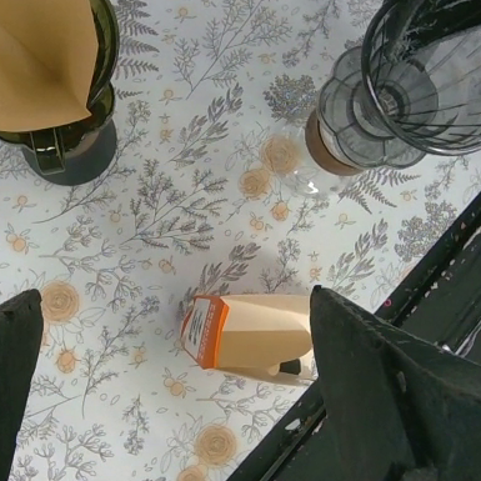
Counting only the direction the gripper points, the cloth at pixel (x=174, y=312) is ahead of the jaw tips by 17 cm.
